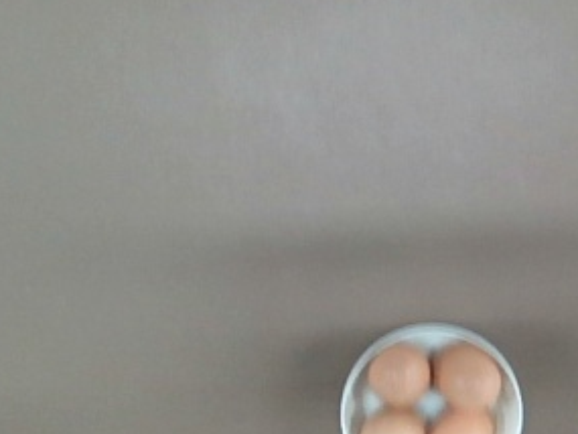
Q: What width must the gripper clear to close on the egg at column 469, row 378, in mm? Reply in plain English.
A: Looks like 44 millimeters.
